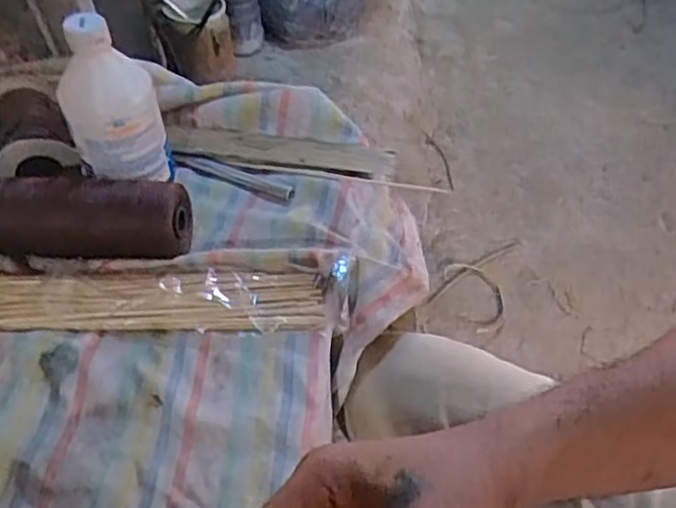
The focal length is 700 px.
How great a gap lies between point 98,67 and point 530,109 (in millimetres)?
879

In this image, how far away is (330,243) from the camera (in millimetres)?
590

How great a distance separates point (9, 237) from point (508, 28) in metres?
1.016

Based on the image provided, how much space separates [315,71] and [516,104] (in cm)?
36.6

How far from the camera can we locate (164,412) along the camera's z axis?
1.624 ft

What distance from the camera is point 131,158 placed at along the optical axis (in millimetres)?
580

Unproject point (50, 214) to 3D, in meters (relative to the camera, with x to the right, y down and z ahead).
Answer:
(-0.229, -0.031, 0.576)

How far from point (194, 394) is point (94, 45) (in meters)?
0.264

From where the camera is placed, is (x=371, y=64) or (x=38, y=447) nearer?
(x=38, y=447)

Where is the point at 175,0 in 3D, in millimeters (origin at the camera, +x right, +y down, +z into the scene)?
(-233, -364, 1042)

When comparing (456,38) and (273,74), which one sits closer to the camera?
(273,74)

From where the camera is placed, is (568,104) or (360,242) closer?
(360,242)

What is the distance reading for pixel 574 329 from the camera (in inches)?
41.58

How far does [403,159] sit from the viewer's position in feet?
3.819

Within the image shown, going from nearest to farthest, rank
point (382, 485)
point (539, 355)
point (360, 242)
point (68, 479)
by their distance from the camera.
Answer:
1. point (382, 485)
2. point (68, 479)
3. point (360, 242)
4. point (539, 355)

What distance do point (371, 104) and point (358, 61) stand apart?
85mm

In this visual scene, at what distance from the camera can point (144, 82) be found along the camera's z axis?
22.28 inches

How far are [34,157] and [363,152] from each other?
0.285 m

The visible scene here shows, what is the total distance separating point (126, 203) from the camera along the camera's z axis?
56.4 centimetres

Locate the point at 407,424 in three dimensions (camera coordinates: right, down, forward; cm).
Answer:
(5.3, 12.8, 51.5)

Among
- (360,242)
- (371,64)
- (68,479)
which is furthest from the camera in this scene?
(371,64)

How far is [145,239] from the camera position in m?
0.578

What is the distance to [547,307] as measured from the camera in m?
1.075
